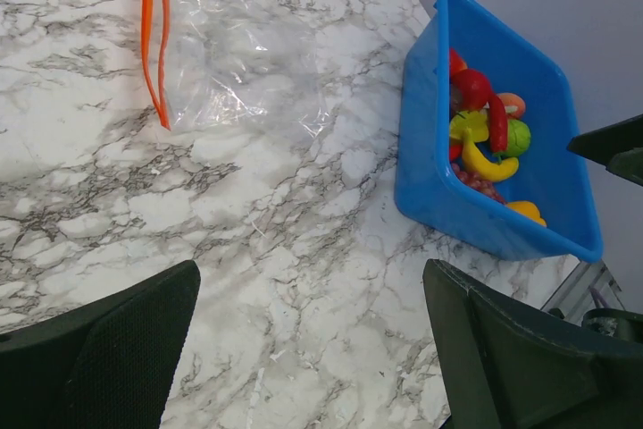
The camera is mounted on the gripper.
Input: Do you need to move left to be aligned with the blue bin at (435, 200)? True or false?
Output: false
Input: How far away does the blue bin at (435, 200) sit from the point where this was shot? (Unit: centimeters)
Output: 47.9
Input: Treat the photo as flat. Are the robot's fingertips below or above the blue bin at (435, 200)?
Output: below
